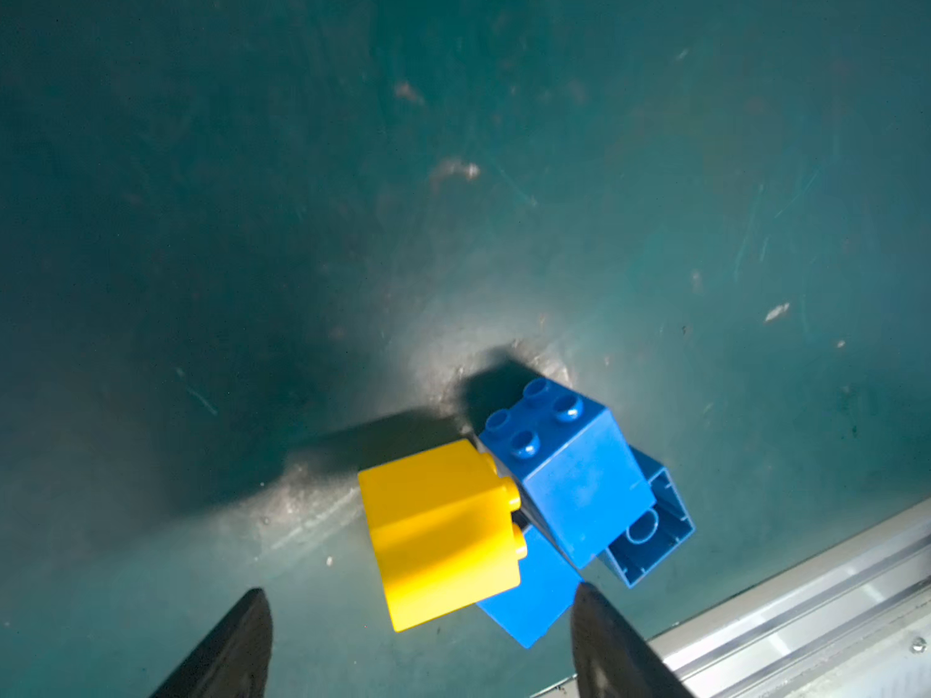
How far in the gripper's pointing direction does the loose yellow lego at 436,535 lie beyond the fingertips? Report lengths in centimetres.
1.7 cm.
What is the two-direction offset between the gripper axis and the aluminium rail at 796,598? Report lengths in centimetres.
19.4 cm right / 10.6 cm down.
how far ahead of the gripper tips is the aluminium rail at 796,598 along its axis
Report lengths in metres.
0.074 m.
